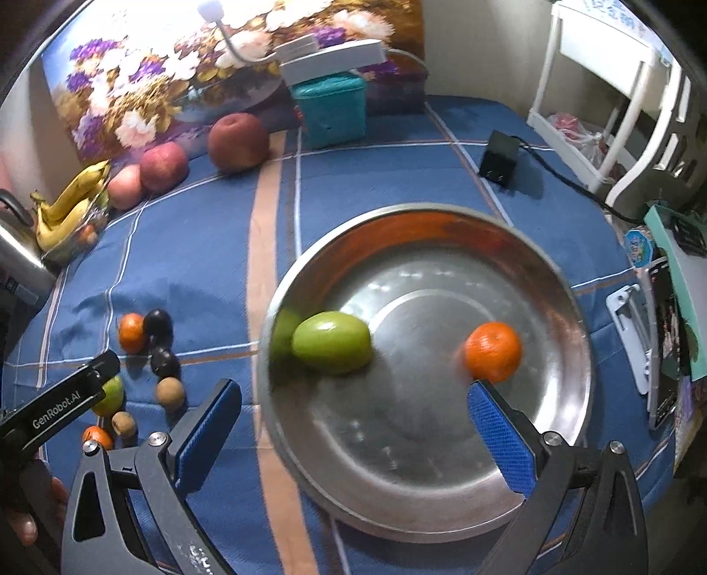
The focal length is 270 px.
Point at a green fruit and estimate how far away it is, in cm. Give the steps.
Position in the image: (332, 342)
Endpoints: (292, 343), (371, 343)
Size in pixels = 371 − 292 = 79 px
Actual size ≈ 5.0 cm
Depth = focal length × actual size ÷ size in pixels = 270 × 5.0 ÷ 79 = 17.1 cm
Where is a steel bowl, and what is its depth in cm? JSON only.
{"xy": [384, 444], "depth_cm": 16.3}
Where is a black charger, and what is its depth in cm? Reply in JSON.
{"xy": [499, 160], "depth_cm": 22.8}
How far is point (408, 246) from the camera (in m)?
0.21
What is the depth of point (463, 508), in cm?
12.5
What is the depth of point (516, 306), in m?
0.19
